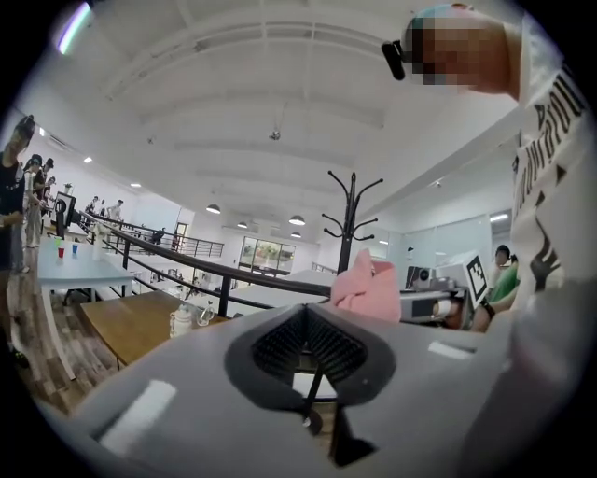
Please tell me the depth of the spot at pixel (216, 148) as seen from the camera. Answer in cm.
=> 323.2 centimeters, roughly.
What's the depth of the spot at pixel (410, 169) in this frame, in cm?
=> Close to 121.2 centimeters.
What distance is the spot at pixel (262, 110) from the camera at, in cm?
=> Somewhere near 209.0 centimeters.
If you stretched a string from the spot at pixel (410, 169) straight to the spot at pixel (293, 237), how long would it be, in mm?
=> They're about 6459 millimeters apart.
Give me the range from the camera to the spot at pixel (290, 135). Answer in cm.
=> The camera is 268.4 centimeters from the spot at pixel (290, 135).
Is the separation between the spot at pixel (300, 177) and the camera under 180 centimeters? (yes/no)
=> no
